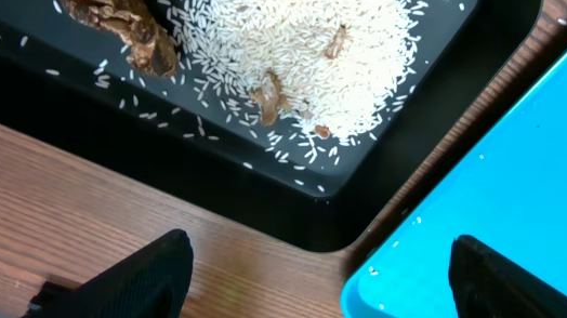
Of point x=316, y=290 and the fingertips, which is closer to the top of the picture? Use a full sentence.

The fingertips are closer to the top edge than point x=316, y=290.

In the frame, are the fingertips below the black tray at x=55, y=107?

Yes.

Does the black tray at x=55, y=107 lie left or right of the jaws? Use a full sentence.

The side of the gripper that the black tray at x=55, y=107 is on is the left.

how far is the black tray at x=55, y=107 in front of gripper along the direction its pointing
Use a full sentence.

For the fingertips to be even with the black tray at x=55, y=107, the arm must advance 105 millimeters.

